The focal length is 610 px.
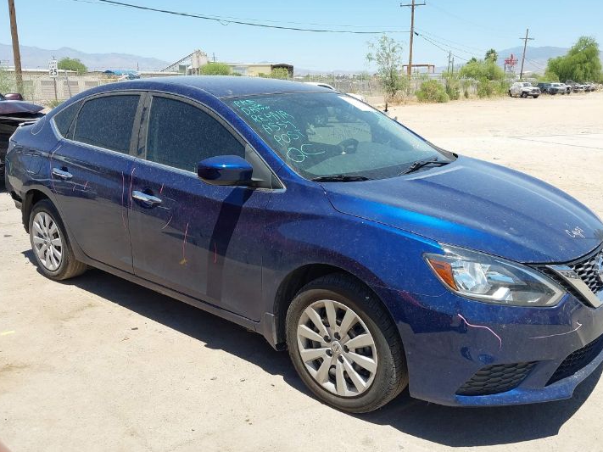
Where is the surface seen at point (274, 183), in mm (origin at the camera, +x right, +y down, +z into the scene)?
(-155, -242, 3510)

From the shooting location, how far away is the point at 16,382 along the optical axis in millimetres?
3727

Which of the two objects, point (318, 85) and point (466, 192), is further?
point (318, 85)

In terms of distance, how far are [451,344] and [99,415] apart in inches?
76.9

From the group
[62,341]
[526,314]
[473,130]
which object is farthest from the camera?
[473,130]

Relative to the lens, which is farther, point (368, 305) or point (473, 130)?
point (473, 130)

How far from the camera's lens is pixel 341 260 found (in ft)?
10.2

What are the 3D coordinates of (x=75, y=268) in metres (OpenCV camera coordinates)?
(-1.93, 0.36, 5.21)

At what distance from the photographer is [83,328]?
177 inches

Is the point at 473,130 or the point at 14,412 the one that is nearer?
the point at 14,412

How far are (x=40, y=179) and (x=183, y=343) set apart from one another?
199 cm

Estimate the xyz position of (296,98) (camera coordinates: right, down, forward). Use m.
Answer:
(-0.03, -0.88, 4.25)

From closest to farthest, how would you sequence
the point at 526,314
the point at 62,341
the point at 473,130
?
the point at 526,314, the point at 62,341, the point at 473,130

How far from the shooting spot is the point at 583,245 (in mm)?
3211

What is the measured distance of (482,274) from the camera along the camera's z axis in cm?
287

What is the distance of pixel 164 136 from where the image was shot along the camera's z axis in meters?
4.19

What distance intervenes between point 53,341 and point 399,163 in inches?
106

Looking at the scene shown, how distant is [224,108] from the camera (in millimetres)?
3848

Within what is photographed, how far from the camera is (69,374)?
12.5 ft

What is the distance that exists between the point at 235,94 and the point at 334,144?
75cm

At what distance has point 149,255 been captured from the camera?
419 cm

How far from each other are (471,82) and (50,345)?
60284 millimetres

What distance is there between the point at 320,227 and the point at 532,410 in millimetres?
1577
